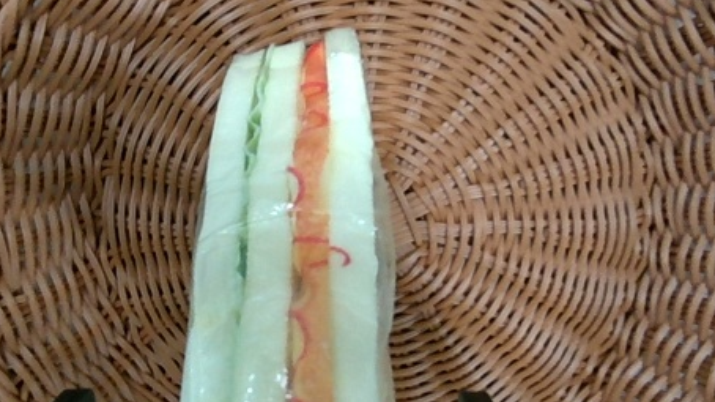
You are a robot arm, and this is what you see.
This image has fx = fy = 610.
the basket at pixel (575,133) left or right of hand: Right
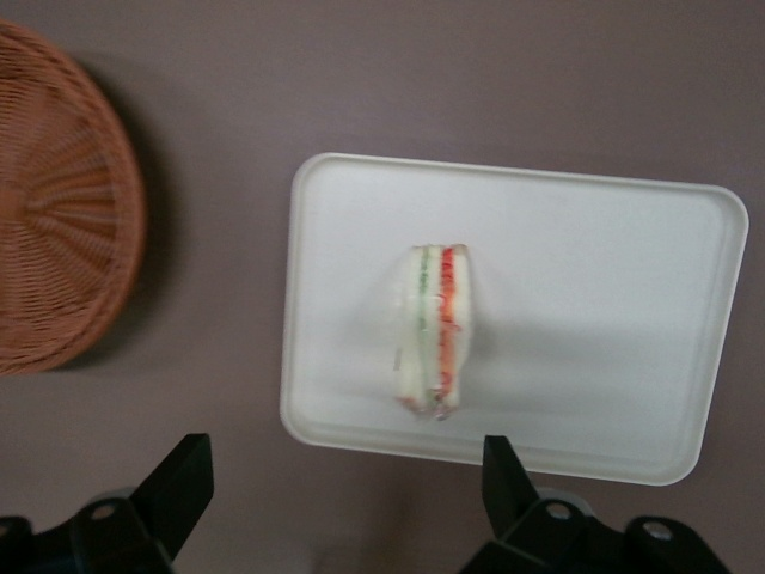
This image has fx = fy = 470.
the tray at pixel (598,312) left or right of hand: Right
